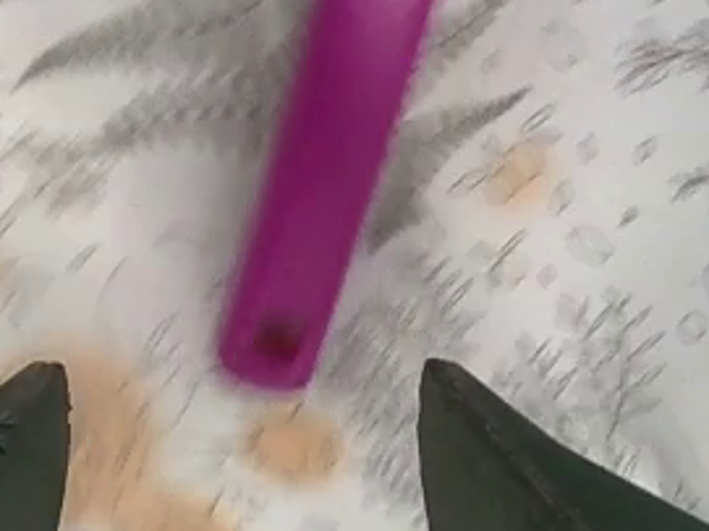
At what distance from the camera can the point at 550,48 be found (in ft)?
0.749

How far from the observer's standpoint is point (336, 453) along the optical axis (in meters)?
0.245

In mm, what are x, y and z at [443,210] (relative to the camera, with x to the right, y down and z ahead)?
(20, -12, 234)

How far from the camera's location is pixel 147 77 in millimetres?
221

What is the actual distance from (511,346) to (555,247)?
0.99 inches

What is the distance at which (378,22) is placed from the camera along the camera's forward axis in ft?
0.620

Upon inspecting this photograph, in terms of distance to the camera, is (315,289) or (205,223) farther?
(205,223)

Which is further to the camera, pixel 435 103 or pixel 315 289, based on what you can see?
pixel 435 103

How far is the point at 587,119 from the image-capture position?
0.233 meters

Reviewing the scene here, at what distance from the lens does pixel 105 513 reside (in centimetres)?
24.3

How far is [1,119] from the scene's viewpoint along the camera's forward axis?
0.220 m

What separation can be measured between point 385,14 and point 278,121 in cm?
4.6

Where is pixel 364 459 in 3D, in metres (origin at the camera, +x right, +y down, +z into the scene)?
(0.002, 0.046, 0.246)

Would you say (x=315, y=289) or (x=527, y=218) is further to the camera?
(x=527, y=218)

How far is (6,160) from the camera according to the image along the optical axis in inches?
8.76

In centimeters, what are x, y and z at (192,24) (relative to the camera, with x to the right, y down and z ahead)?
(-3.5, -5.2, 22.0)

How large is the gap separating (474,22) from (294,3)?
3.9cm

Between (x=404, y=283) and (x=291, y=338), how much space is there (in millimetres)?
36

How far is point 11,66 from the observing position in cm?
21.8

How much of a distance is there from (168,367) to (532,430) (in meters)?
0.132

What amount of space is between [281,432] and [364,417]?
20 mm
